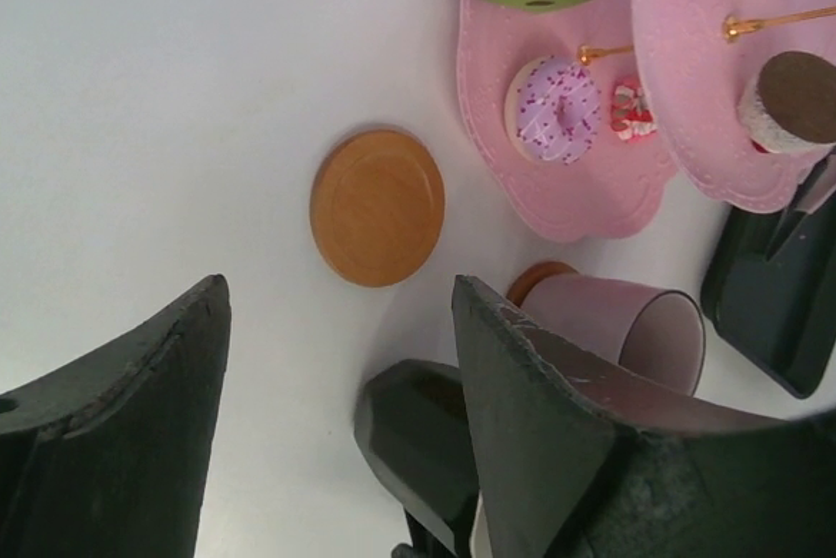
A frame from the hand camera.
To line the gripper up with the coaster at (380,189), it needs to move 2.1 centimeters right.
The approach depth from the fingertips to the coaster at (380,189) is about 15.5 centimeters.
